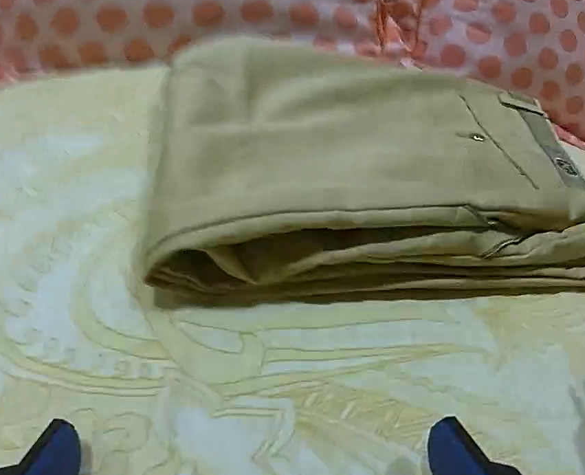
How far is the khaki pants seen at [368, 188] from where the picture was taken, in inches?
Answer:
Looks like 6.3 in.
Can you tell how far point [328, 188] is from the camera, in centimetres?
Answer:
15.5 cm from the camera.
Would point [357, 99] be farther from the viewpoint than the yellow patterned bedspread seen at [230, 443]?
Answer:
yes
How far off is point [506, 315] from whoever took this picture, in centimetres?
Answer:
I'd estimate 17.2 cm.
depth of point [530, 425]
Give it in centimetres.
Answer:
It's about 12.8 cm away.
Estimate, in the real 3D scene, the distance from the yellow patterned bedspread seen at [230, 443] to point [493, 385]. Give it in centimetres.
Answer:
About 10.0 cm, straight-line.
